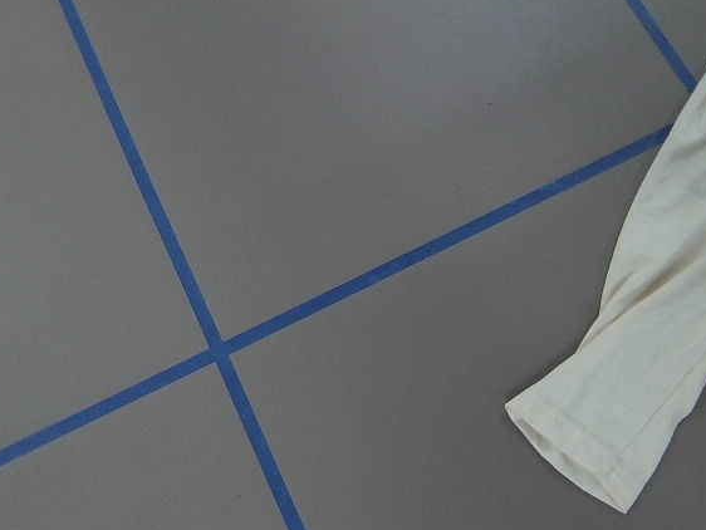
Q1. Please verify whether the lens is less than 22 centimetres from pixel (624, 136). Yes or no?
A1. No.

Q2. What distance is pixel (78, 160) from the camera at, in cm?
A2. 43.0 centimetres.

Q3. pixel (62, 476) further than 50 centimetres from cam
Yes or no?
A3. No.

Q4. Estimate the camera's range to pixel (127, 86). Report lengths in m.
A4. 0.444 metres.

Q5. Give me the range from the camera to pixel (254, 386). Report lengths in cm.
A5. 39.1 centimetres.

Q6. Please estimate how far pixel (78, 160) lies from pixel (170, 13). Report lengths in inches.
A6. 5.4 inches.

